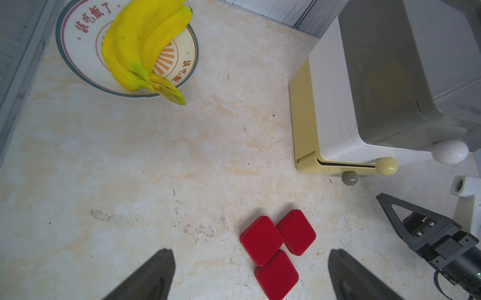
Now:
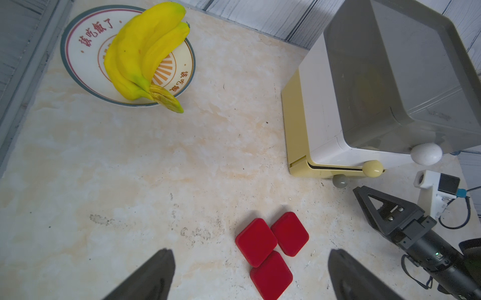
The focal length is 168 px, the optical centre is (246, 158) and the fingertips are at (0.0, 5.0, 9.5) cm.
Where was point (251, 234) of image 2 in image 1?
[256, 232]
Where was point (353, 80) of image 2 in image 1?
[371, 70]
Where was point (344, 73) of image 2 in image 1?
[361, 62]
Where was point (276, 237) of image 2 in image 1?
[282, 235]
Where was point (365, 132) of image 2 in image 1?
[384, 128]
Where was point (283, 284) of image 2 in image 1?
[289, 283]
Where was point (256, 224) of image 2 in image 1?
[262, 222]
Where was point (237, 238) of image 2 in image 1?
[241, 236]
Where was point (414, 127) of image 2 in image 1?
[440, 122]
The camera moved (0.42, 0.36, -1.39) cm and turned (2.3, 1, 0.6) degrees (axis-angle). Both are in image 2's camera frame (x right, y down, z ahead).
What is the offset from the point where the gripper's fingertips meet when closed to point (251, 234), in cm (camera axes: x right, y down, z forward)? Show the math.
Match in image 1: (256, 232)
Lens distortion: small
Without the rotation = (256, 232) rotated by (-2.3, -1, -0.6) degrees = (254, 240)
Parallax in y = 240 - 234 = 6 px, too small to triangulate
Estimated depth ≈ 27.6 cm
Right of the camera ≈ 0.9 cm
Down from the camera ≈ 11.6 cm
From the fingertips = (right, down, depth) - fingertips = (0.9, 11.6, 27.6) - (0.0, 5.0, 9.5) = (0.9, 6.6, 18.1) cm
Would the fingertips close on that exact spot? no
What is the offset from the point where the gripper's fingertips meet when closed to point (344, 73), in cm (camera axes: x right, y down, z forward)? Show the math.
Match in image 1: (361, 62)
Lens distortion: small
Without the rotation = (361, 62) rotated by (-2.3, -1, -0.6) degrees = (353, 71)
Parallax in x = 353 - 344 = 9 px, too small to triangulate
Estimated depth ≈ 22.8 cm
Right of the camera ≈ 13.3 cm
Down from the camera ≈ -10.9 cm
From the fingertips = (right, down, depth) - fingertips = (13.3, -10.9, 22.8) - (0.0, 5.0, 9.5) = (13.3, -15.9, 13.3) cm
Would the fingertips close on that exact spot? no
